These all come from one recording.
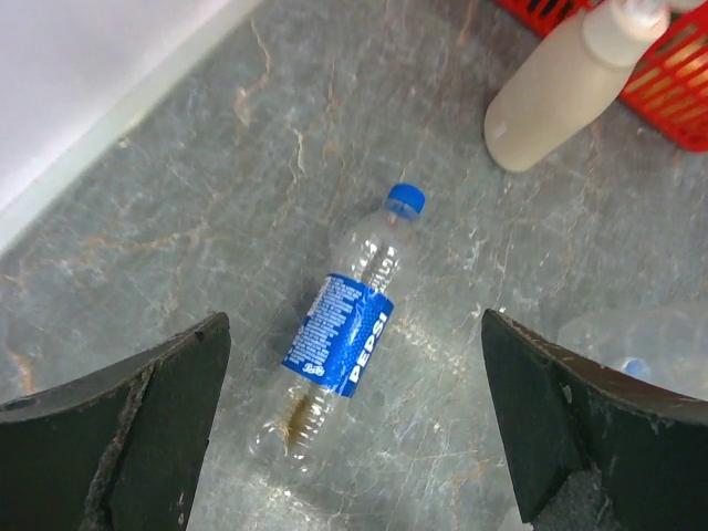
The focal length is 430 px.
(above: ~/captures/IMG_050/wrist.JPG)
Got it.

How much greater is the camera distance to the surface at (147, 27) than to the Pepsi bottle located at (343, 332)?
Approximately 0.047m
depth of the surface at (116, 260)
Approximately 0.341m
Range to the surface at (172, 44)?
Approximately 0.382m
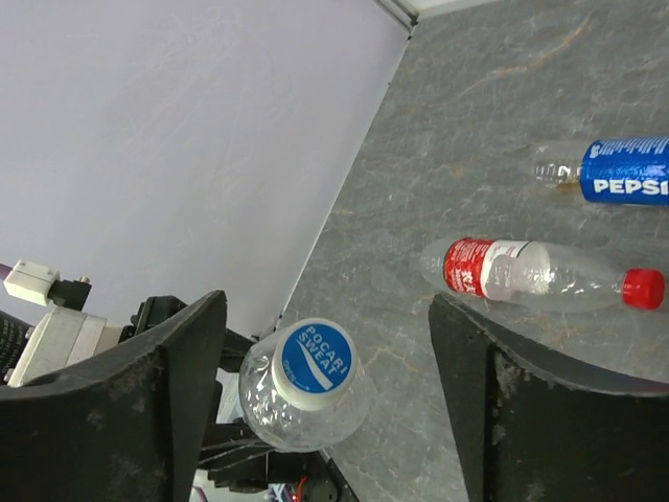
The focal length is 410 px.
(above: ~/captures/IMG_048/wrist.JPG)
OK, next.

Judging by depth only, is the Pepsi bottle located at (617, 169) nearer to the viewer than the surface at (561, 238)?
Yes
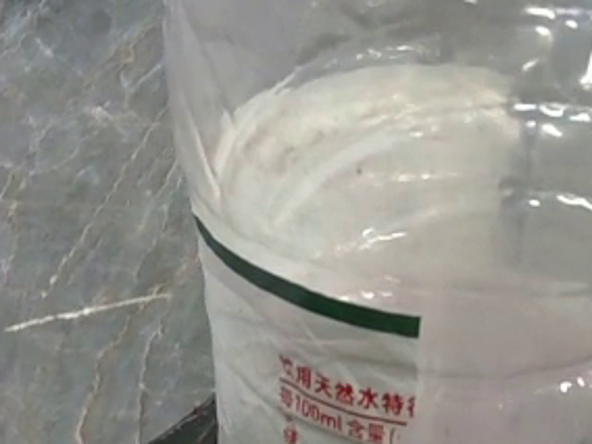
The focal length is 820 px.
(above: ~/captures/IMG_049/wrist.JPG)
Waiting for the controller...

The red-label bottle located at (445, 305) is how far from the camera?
Approximately 0.066m
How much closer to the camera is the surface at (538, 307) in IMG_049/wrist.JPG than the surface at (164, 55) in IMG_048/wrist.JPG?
0.572m
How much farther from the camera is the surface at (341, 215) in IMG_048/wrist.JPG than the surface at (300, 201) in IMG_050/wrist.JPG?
0.370m
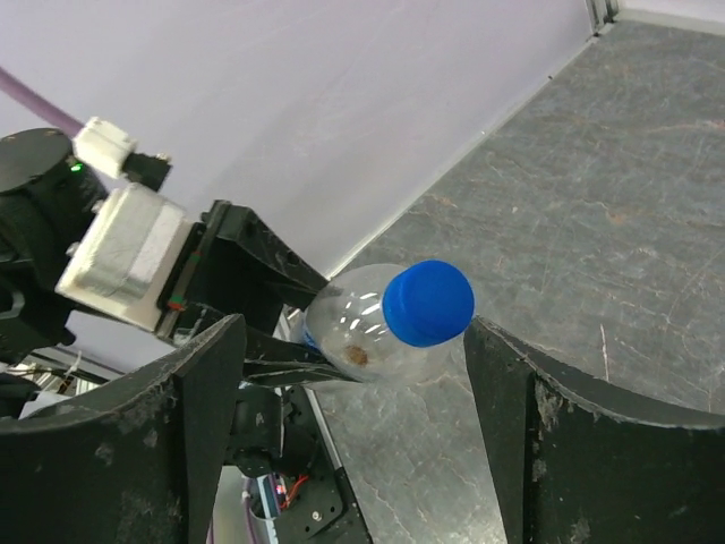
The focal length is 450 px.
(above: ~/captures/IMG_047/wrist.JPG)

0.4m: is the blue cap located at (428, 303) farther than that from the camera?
No
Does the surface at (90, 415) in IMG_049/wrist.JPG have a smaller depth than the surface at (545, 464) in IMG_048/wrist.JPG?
No
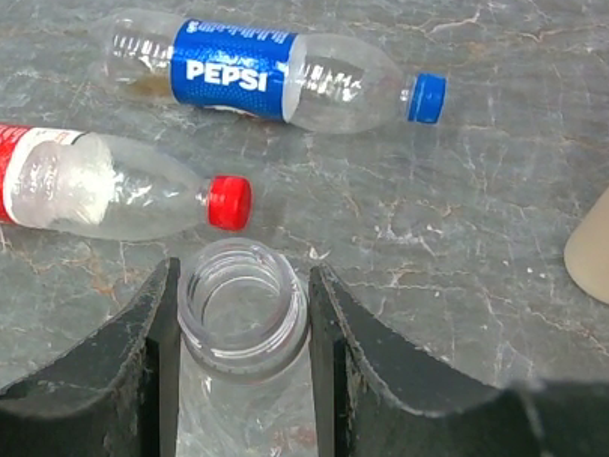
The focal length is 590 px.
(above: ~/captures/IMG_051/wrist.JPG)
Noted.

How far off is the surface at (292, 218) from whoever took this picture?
Approximately 0.372m
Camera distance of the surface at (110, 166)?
Approximately 0.333m
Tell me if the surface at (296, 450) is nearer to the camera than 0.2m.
No
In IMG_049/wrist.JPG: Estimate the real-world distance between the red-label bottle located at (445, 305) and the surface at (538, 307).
Approximately 0.009m
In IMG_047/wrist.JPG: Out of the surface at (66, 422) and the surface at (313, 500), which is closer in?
The surface at (66, 422)
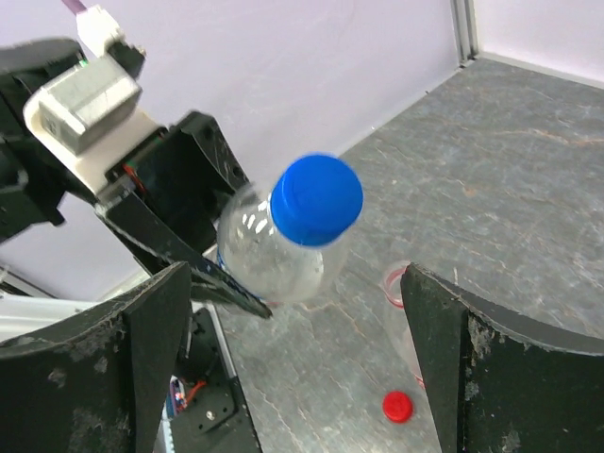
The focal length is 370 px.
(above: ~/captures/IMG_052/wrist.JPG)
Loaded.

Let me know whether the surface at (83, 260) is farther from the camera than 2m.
No
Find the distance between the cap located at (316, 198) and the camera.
Approximately 0.127m
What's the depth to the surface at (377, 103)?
Approximately 0.799m
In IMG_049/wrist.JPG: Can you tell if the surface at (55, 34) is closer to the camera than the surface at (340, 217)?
No
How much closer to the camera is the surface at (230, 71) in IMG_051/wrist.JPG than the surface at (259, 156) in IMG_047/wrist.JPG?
0.295m
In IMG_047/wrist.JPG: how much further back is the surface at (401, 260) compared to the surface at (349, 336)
Approximately 0.462m
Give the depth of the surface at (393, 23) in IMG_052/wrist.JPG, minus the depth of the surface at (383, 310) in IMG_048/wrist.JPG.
0.125m
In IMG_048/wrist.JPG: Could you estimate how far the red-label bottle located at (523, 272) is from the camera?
Approximately 0.378m
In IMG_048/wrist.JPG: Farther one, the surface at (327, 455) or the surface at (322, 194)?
The surface at (322, 194)
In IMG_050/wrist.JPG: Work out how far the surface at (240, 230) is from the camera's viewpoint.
Approximately 0.363m
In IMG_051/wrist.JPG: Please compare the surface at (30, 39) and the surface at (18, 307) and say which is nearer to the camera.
The surface at (18, 307)
